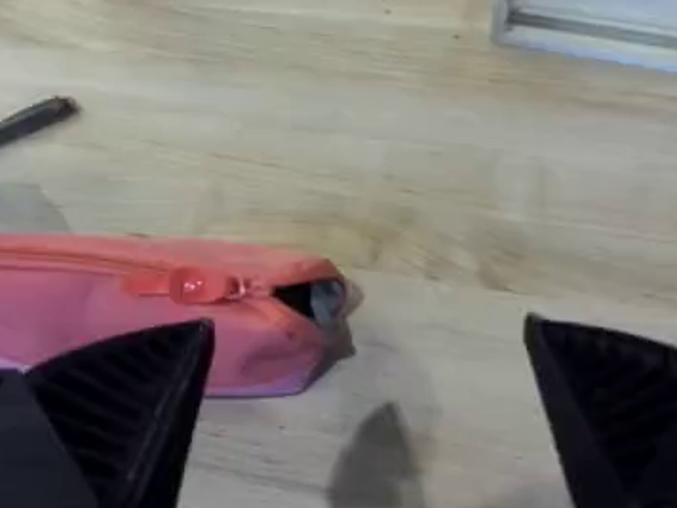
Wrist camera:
[request] How far is point (483, 147) located from point (522, 288)? Use inches. Answer in a sentence.
[reply] Point (483, 147) and point (522, 288) are 3.8 inches apart.
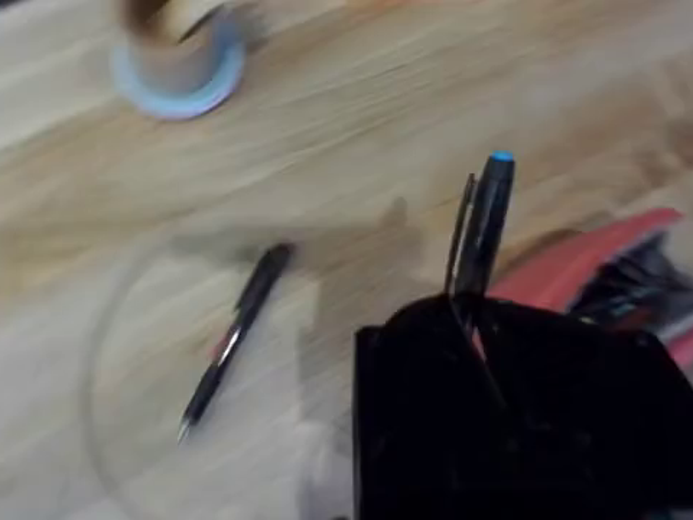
[request] How far is point (215, 94) located from point (582, 163)? Use inches. Answer in a sentence.
[reply] Point (215, 94) and point (582, 163) are 10.7 inches apart.
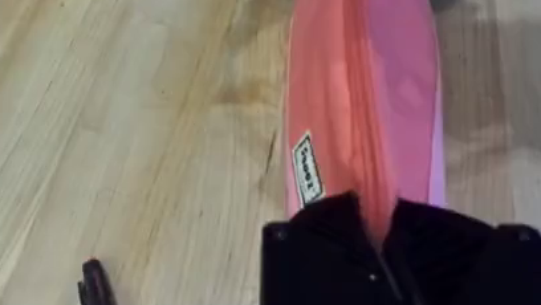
[request] How far is point (527, 114) located from point (68, 210)? Use inches. Answer in a sentence.
[reply] Point (527, 114) and point (68, 210) are 11.1 inches apart.
